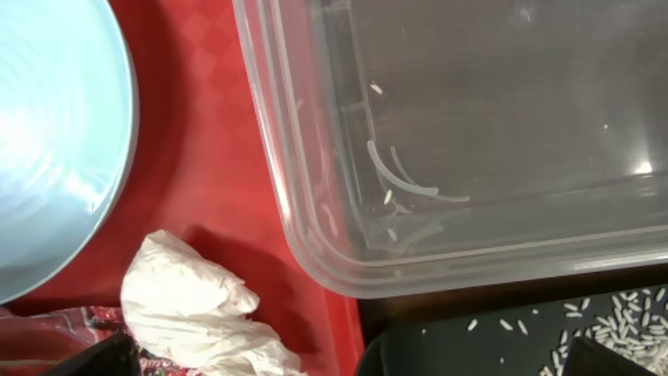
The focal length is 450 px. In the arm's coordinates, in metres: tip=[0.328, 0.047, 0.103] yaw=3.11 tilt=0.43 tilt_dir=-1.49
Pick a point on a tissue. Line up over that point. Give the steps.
Tissue: at (198, 312)
Going straight down, the gripper lands at: (363, 272)
Gap right in the picture ≈ -0.067 m
Gap up in the picture ≈ -0.013 m
Picture right, in the arm's axes = (cos(yaw), sin(yaw)) = (cos(3.11), sin(3.11)) = (-1.000, 0.032)
Picture up, in the arm's axes = (-sin(yaw), cos(yaw)) = (-0.032, -1.000)
Move = gap right × picture right + gap up × picture up = -0.067 × (-1.000, 0.032) + (-0.013) × (-0.032, -1.000) = (0.067, 0.011) m
Goal = tip + move = (0.328, 0.047) + (0.067, 0.011) = (0.395, 0.058) m
Distance to move = √(0.067² + 0.011²) = 0.068 m
Lined up before the move (within 0.02 m)? 0.068 ≥ 0.02, so no
